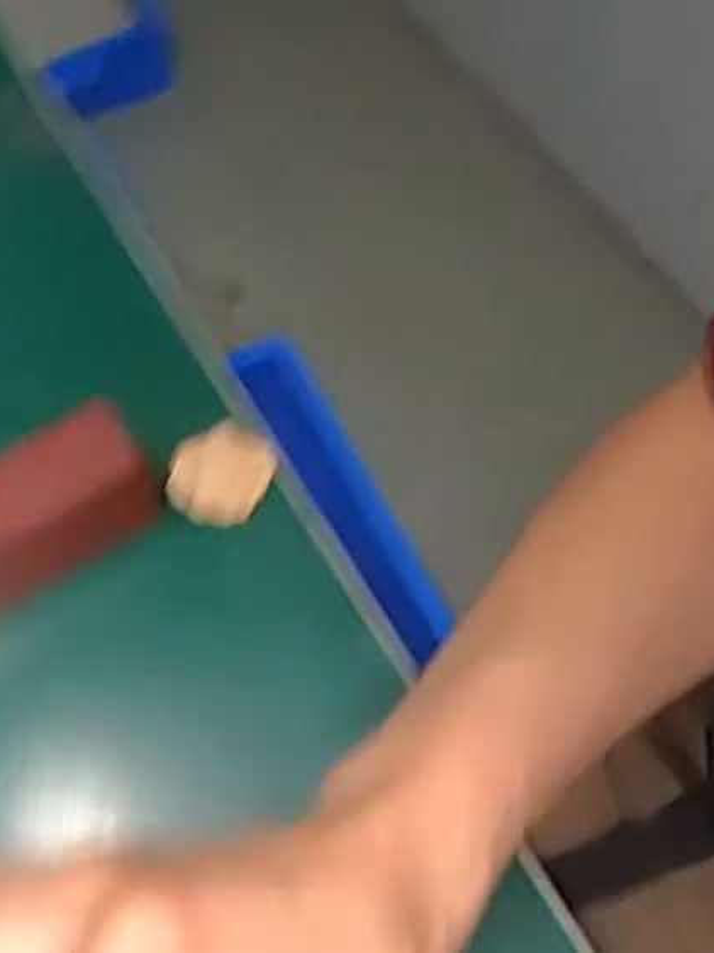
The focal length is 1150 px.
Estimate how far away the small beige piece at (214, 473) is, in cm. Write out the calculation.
Endpoints: (168, 471), (277, 471)
Real span ≈ 3.4 cm
Span in the image = 277 - 168 = 109 px
Distance from the camera = focal length · real span / span in the image = 1150 · 3.4 / 109 = 35.9 cm
